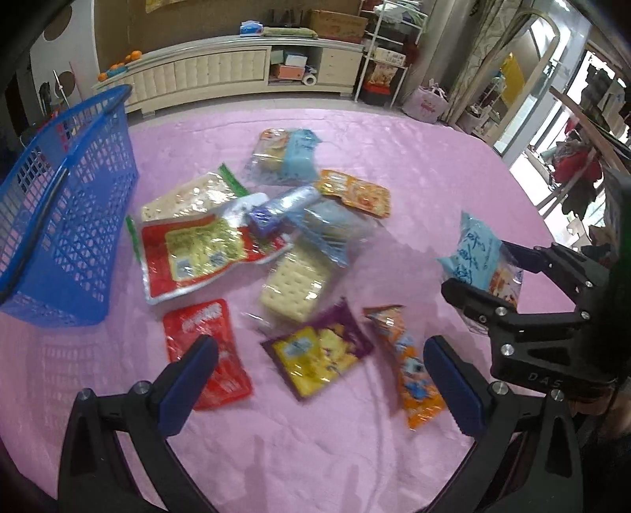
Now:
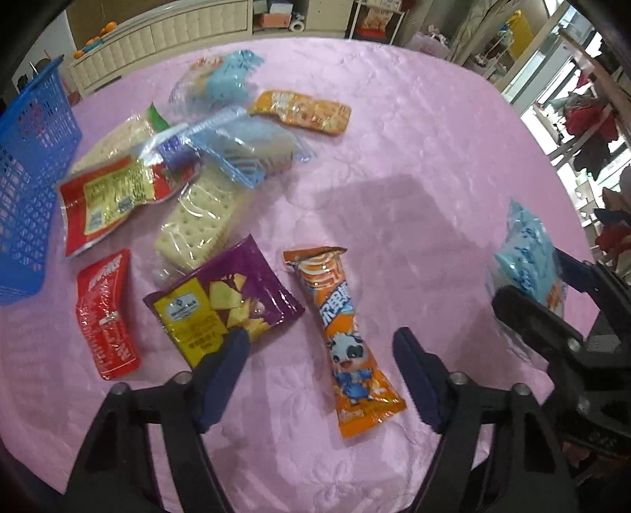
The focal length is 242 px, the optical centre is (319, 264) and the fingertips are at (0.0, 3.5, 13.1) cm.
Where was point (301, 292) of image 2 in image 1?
[374, 336]
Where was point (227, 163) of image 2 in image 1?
[323, 242]
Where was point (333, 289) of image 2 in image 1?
[401, 331]
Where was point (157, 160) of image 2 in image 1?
[243, 224]
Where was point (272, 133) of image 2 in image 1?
[348, 217]
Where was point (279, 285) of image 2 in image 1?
[360, 331]
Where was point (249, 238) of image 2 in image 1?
[342, 298]
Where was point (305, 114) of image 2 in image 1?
[359, 197]
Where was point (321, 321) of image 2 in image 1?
[393, 352]
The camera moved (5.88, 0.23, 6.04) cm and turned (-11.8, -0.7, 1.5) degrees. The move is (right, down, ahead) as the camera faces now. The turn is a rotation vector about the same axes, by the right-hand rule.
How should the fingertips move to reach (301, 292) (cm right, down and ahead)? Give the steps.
Match in image 1: (374, 336)
Lens distortion: small
Without the rotation = (374, 336) rotated by (11.8, 0.7, -1.5) degrees = (376, 283)
Disparity in x = 376 − 301 = 75 px
Pixels from centre = 376 − 319 = 57 px
Depth = (focal length × move right − pixels from centre × move ahead) / disparity = (242 × 5.88 − 57 × 6.04) / 75 = (1422.96 − 344.28) / 75 = 1078.68 / 75 = 14.4 cm
Right of the camera = (x − centre x) × depth / focal length = (301 − 319) × 14.4 / 242 = -1.1 cm
Down from the camera = (y − centre y) × depth / focal length = (292 − 264) × 14.4 / 242 = 1.7 cm
From the fingertips = (right, down, depth) − fingertips = (-1.1, 1.7, 14.4) − (0.0, 3.5, 13.1) = (-1.1, -1.8, 1.3) cm
Would the fingertips close on that exact spot? no
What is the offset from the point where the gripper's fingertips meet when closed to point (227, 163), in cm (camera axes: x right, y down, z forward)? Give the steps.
Match in image 1: (323, 242)
Lens distortion: too large to triangulate
Depth ≈ 12.8 cm
Right of the camera ≈ -5.5 cm
Down from the camera ≈ -6.0 cm
From the fingertips = (right, down, depth) − fingertips = (-5.5, -6.0, 12.8) − (0.0, 3.5, 13.1) = (-5.5, -9.5, -0.3) cm
Would the fingertips close on that exact spot? no
